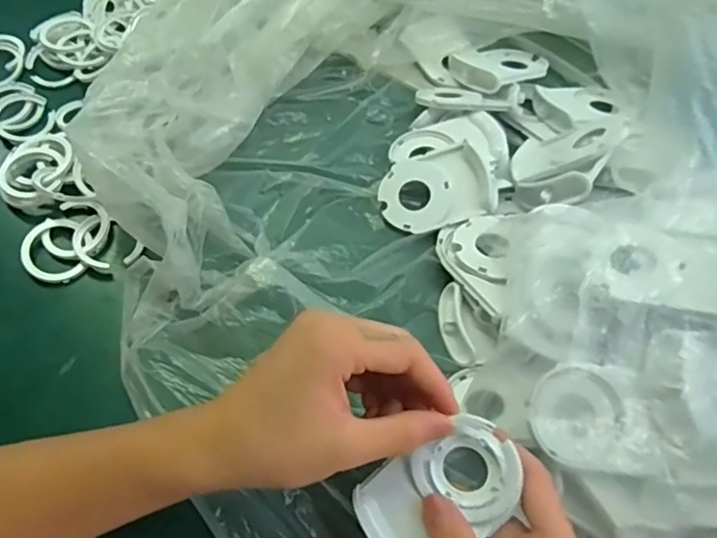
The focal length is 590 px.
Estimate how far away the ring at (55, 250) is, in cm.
43.7
